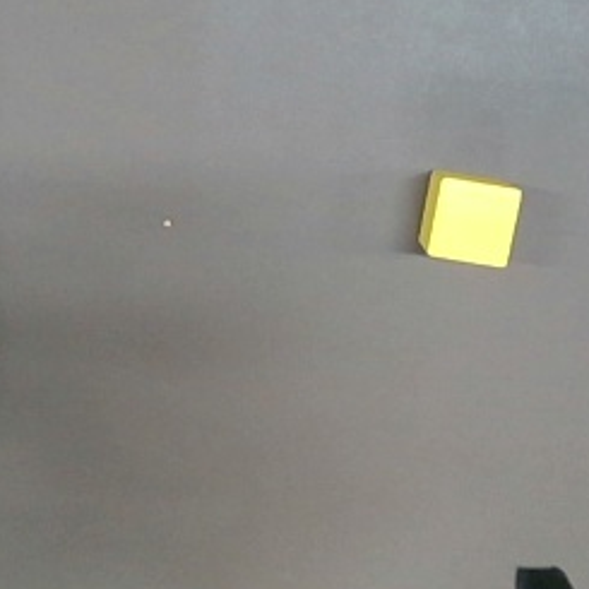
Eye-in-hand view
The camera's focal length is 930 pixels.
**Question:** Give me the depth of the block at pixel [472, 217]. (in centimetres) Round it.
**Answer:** Approx. 56 centimetres.

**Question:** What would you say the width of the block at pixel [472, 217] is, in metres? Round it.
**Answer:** Approx. 0.06 metres.

